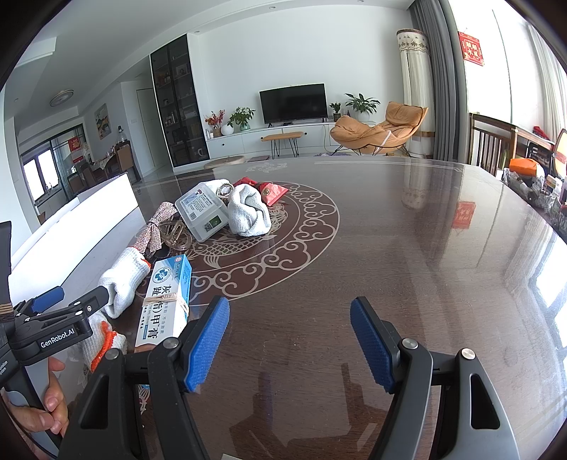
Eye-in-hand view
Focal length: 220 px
How wide is the white knitted glove at <248, 216> from the gripper's point of view? 49 millimetres
What's the as-the-crow-flies distance from the box at <164, 317> to the white knitted glove at <248, 216>? 151 millimetres
Tell me the distance between the camera and the white knitted glove at <248, 216>. 257 millimetres
